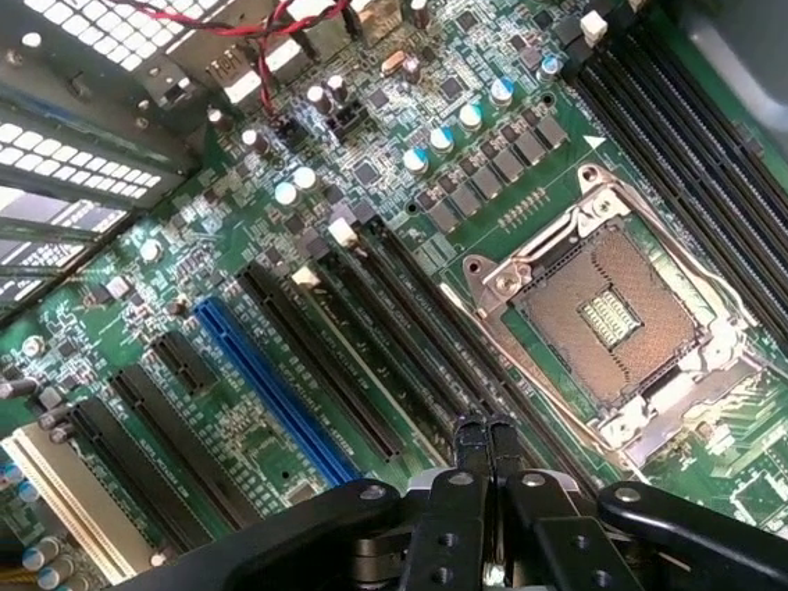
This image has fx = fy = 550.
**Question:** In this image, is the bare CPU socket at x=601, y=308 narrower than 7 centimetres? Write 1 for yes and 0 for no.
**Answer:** 1

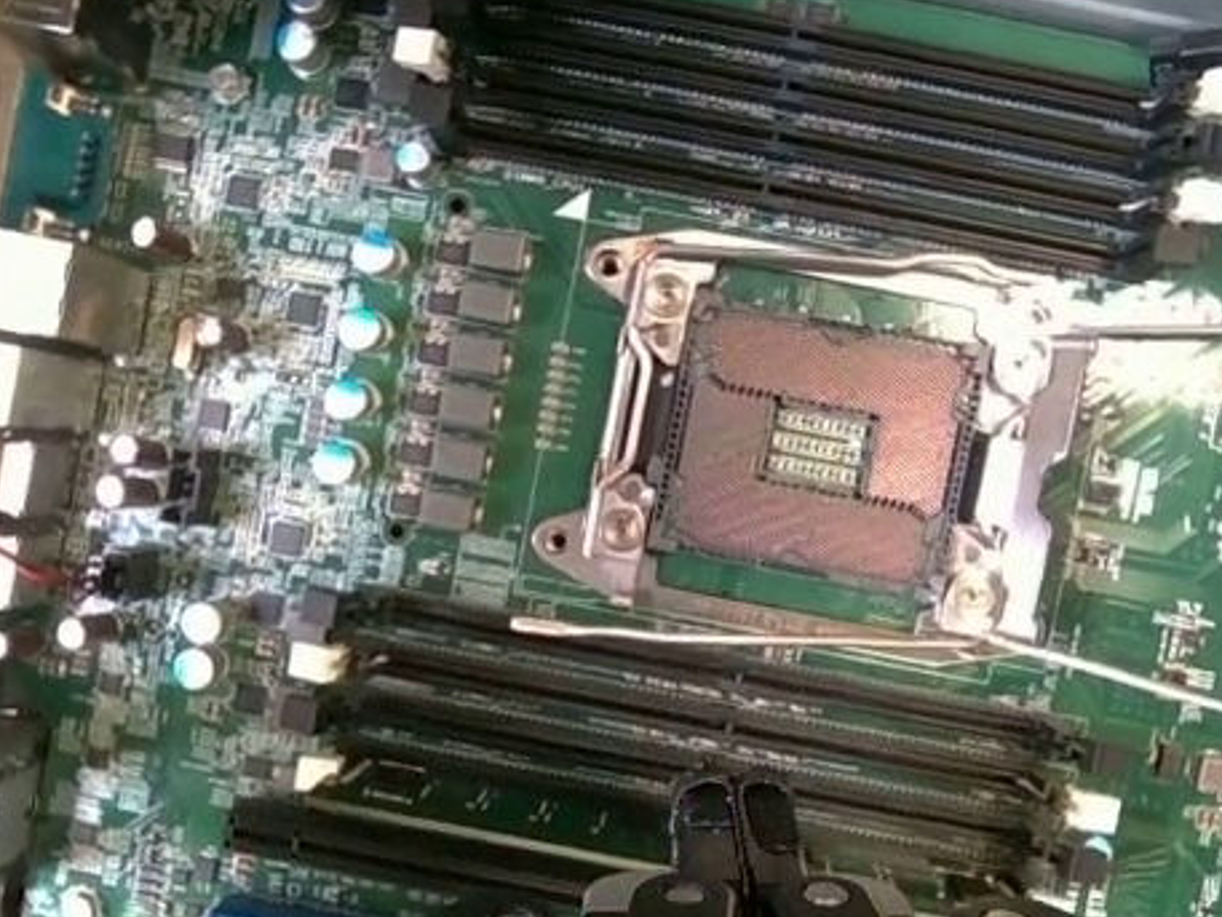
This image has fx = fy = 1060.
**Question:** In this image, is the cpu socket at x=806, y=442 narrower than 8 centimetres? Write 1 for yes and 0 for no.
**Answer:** 1

